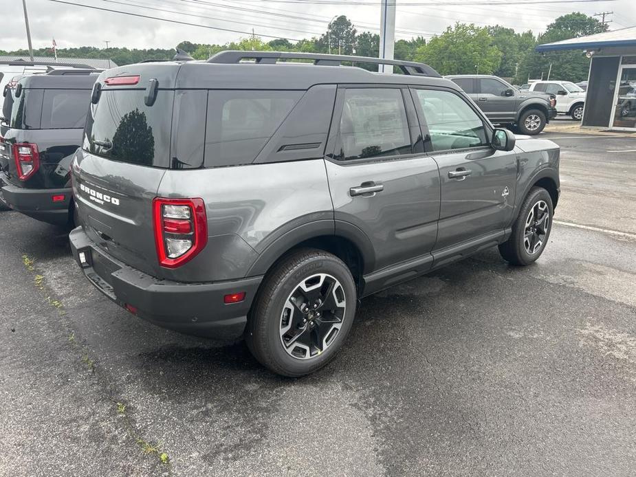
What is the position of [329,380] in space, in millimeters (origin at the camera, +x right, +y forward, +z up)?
(72, 3043, -874)

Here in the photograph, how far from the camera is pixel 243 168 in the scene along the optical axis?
263cm

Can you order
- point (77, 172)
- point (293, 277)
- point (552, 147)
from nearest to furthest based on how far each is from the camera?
point (293, 277) → point (77, 172) → point (552, 147)

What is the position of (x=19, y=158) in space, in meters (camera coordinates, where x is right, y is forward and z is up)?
(-3.02, 5.01, 0.81)

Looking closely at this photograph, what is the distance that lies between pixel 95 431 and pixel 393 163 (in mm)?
2364

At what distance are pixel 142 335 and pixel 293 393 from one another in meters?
1.32

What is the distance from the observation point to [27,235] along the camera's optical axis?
20.0 feet

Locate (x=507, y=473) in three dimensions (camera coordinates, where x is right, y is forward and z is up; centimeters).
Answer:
(88, 228, -109)

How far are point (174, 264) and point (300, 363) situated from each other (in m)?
1.00

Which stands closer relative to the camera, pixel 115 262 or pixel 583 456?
pixel 583 456

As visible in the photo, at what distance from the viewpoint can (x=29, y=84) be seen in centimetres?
521

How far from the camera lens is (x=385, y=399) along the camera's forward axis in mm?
2830

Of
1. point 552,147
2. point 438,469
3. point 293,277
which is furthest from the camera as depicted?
point 552,147

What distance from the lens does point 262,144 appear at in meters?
2.72

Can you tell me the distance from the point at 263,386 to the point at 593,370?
6.77 ft

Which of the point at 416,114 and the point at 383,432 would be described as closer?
the point at 383,432

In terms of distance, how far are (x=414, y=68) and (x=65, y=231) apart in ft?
15.6

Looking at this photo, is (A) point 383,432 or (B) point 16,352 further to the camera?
(B) point 16,352

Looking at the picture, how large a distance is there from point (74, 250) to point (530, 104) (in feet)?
54.1

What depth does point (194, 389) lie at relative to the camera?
292cm

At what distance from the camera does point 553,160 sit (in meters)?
4.80

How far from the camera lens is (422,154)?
3551mm

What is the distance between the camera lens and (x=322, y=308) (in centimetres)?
306
